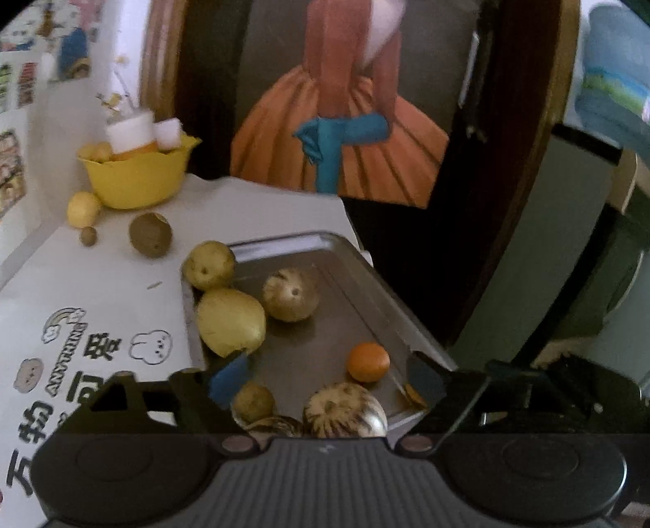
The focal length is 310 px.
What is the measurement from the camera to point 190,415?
0.224 feet

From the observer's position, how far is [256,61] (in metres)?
0.62

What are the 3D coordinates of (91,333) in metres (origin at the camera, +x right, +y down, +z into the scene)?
(-0.218, 0.061, 0.216)

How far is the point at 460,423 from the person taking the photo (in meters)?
0.06

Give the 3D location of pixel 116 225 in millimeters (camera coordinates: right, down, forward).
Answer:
(-311, -63, 375)

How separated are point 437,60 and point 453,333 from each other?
0.83 meters

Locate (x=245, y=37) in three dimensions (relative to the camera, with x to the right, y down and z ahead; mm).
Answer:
(-194, -558, 574)

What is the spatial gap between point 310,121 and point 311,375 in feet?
2.22

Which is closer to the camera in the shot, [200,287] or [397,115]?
[200,287]

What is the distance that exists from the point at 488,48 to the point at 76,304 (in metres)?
1.07

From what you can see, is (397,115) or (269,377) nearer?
(269,377)

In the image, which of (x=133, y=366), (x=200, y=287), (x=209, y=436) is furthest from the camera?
(x=200, y=287)

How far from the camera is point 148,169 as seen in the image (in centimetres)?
37.0

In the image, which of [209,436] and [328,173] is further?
[328,173]

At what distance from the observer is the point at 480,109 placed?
2.397 feet

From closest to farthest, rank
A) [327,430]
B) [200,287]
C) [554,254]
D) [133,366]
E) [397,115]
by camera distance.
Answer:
[327,430]
[133,366]
[200,287]
[554,254]
[397,115]

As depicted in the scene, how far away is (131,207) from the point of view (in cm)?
40.1

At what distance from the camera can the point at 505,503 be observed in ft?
0.11

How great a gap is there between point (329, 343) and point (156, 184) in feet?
1.16

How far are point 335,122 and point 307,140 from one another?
0.09 meters

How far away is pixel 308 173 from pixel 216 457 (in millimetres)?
811

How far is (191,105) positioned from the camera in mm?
610

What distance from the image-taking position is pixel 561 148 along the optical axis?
1.677 ft
